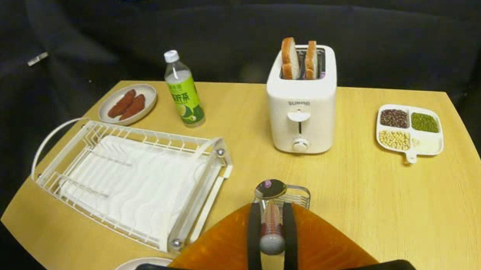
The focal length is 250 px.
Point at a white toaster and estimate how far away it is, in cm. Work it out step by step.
Position in the image: (300, 97)
Edges: (268, 99), (335, 99)
Size in pixels = 335 - 268 = 67 px
Real size: about 10.8 cm
Depth = focal length * real size / size in pixels = 250 * 10.8 / 67 = 40.3 cm
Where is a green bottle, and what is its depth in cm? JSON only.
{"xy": [177, 71], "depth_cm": 50.9}
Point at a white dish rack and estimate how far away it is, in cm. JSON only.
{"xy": [139, 178], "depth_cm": 45.0}
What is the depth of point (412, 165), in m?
0.41
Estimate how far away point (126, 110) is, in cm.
65.0
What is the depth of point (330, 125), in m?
0.44
